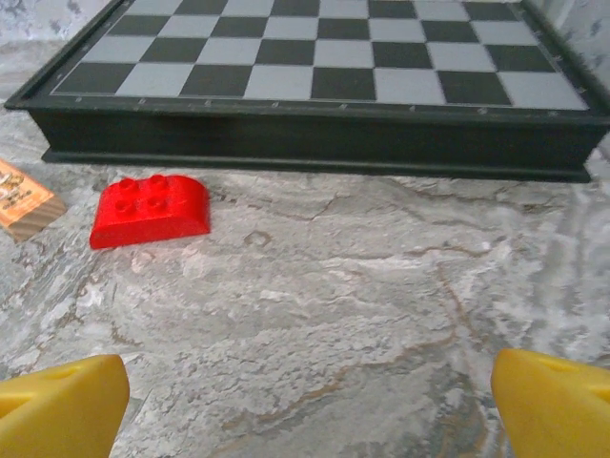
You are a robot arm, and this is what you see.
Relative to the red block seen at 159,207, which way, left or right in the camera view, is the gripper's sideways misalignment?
right
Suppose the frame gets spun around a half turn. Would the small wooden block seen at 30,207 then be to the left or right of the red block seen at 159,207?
right
